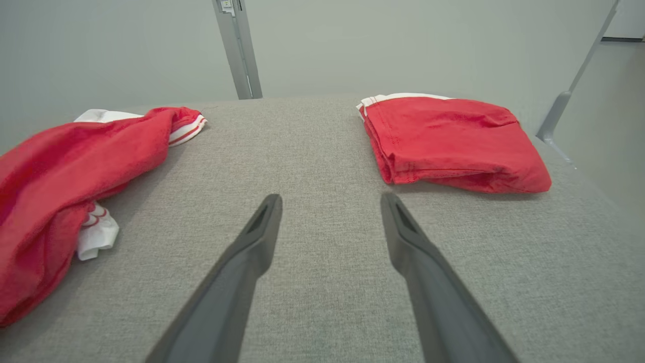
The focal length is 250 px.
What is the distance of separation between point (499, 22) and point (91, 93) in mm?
1117

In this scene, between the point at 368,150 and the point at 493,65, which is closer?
the point at 368,150

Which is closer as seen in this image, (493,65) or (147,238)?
(147,238)

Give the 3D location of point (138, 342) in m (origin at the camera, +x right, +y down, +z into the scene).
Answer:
(-0.119, 0.104, 0.154)

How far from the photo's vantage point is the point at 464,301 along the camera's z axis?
6.3cm

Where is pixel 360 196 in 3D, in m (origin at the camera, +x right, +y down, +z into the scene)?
(0.036, 0.015, 0.235)

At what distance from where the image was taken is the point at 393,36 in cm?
62.4

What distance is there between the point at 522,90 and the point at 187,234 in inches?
38.54

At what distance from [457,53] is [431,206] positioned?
632mm

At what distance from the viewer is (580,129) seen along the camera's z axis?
34.04 inches

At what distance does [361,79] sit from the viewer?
69.6cm

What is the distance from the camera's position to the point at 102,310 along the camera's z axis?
0.17m

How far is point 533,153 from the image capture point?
0.769 ft

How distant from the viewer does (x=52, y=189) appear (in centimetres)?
18.4

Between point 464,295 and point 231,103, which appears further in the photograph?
point 231,103

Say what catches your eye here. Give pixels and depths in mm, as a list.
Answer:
- garment (66, 172): 200 mm

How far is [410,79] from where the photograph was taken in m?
0.70

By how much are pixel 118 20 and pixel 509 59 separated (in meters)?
1.02
